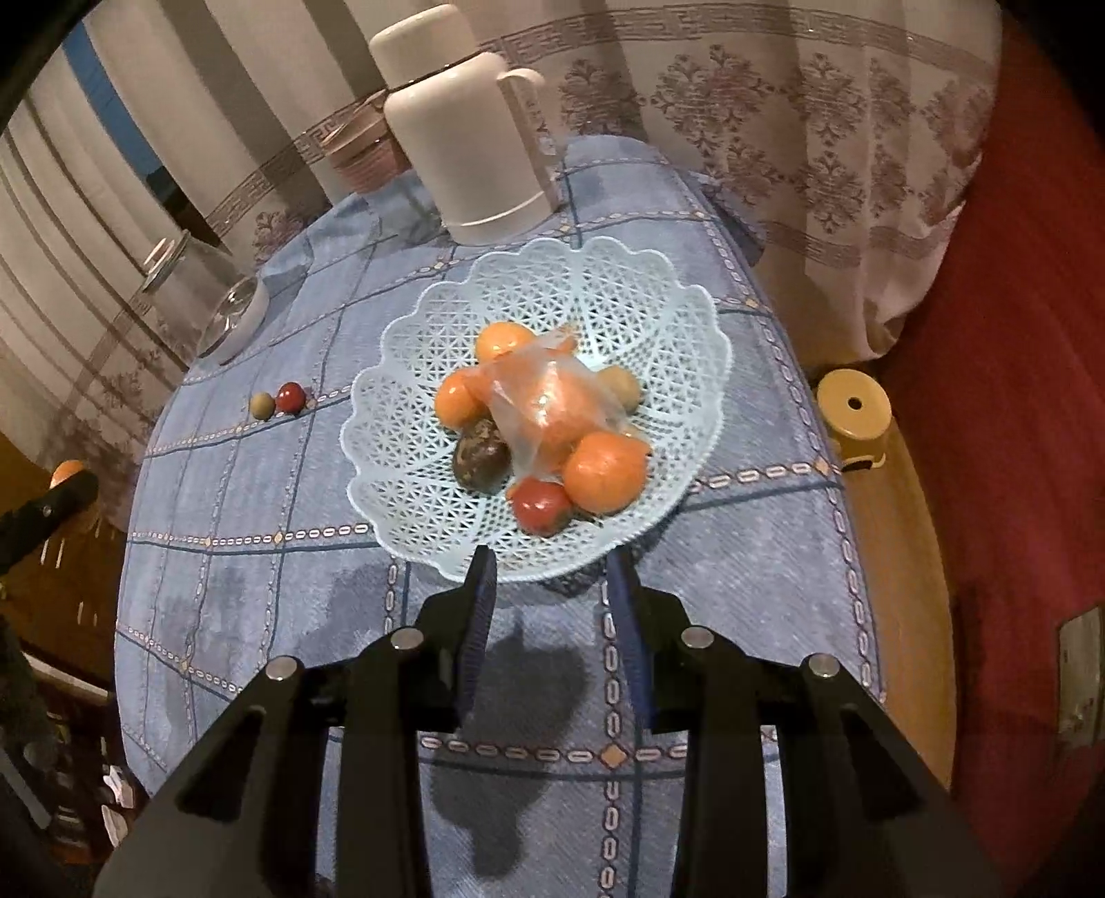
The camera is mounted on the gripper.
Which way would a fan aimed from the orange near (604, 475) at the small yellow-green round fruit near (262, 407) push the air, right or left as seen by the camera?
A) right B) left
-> B)
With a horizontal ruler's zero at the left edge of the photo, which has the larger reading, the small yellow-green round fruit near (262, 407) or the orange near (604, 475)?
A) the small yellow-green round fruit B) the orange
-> B)
